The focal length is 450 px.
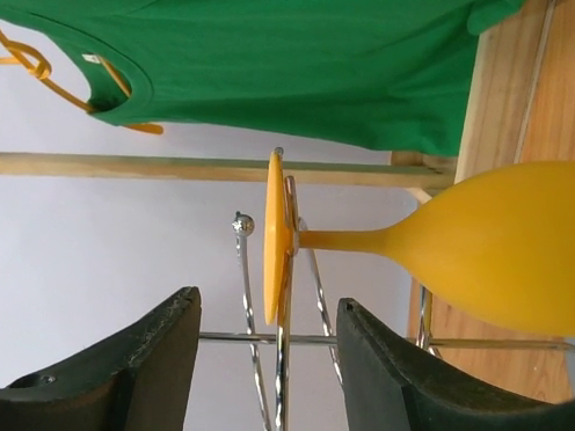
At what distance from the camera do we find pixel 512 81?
0.412 m

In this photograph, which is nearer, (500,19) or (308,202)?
(500,19)

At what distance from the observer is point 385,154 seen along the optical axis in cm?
69.8

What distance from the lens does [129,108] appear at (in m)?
0.563

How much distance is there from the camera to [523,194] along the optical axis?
184mm

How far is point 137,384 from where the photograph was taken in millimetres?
78

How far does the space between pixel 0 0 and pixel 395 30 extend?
328 millimetres

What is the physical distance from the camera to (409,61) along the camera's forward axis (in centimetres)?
47.9

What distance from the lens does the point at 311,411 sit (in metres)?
0.743

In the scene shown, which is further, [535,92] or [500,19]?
[535,92]

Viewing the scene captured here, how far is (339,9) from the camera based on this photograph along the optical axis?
36.2cm

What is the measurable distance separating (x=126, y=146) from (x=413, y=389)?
0.666 meters

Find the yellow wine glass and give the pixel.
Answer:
(517, 249)

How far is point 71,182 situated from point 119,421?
0.680m

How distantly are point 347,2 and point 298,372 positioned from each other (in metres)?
0.567

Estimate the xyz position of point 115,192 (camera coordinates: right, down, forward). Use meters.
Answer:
(-0.262, -0.034, 0.681)

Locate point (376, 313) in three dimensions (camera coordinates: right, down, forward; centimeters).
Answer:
(14.3, 15.9, 73.4)

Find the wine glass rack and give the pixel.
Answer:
(242, 225)

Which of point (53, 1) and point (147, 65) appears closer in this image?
point (53, 1)
